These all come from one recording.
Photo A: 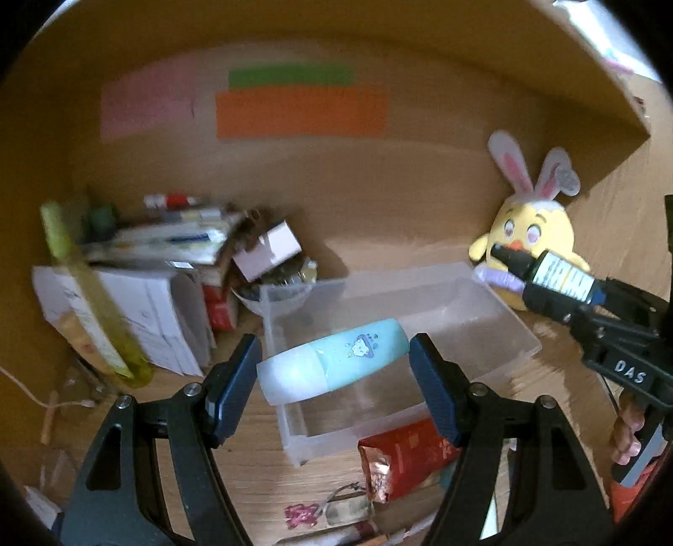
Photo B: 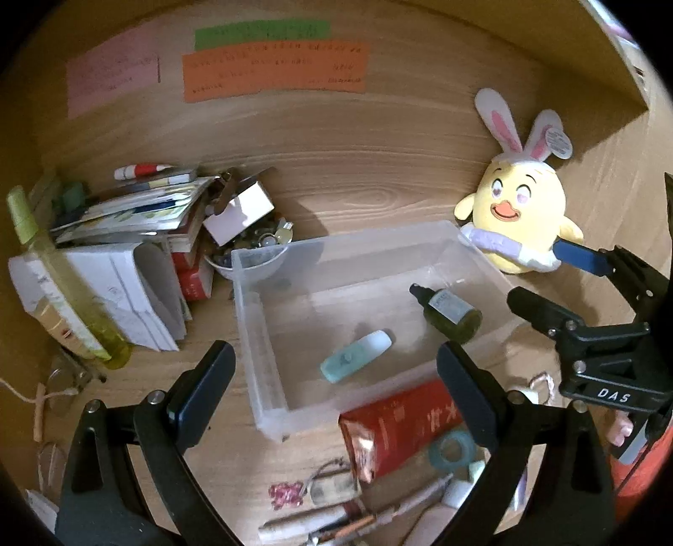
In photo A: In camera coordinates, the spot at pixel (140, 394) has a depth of 206 mm.
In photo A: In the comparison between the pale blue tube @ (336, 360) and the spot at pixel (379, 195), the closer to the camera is the pale blue tube @ (336, 360).
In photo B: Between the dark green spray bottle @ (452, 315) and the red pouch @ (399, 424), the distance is 121 mm.
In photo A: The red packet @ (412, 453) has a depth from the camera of 156 mm.
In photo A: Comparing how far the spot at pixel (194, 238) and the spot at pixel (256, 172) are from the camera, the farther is the spot at pixel (256, 172).
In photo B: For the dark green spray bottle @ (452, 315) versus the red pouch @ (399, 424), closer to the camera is the red pouch.
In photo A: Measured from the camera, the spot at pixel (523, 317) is 335 mm away.
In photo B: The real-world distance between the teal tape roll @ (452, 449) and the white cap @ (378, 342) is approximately 130 mm.
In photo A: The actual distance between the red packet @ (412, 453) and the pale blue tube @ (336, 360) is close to 128 mm.
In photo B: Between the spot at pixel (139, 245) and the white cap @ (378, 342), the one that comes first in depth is the spot at pixel (139, 245).
